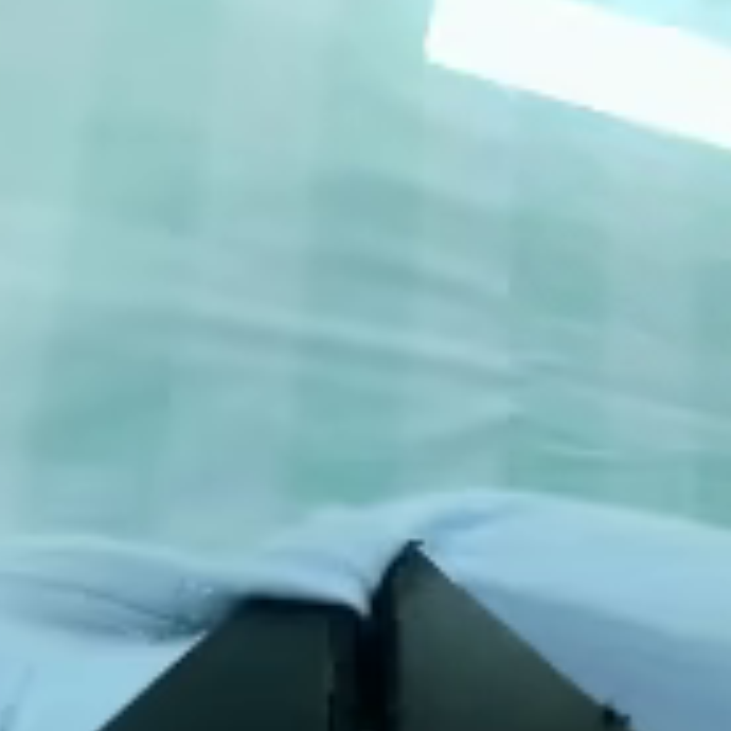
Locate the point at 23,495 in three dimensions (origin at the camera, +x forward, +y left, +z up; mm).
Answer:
(358, 96, -36)

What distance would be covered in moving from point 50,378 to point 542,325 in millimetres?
171

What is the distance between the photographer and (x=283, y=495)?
0.388 metres

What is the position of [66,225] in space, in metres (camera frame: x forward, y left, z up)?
(0.386, 0.090, 0.042)

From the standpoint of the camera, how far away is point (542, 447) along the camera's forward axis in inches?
16.94

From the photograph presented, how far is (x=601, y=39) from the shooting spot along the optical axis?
48.9 cm

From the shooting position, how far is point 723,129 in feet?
1.650

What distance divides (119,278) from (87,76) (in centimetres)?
6.6

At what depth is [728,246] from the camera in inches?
19.23

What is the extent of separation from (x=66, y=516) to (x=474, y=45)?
227 millimetres

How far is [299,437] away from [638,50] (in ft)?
0.712

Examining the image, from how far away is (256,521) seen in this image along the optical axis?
384 mm

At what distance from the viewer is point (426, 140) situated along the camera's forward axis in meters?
0.446

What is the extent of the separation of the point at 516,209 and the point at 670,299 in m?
0.069

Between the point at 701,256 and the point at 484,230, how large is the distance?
0.306 feet

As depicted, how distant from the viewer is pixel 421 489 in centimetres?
40.9

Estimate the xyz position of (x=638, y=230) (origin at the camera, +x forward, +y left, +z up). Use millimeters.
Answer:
(473, -101, 50)

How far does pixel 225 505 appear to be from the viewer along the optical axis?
0.380 m
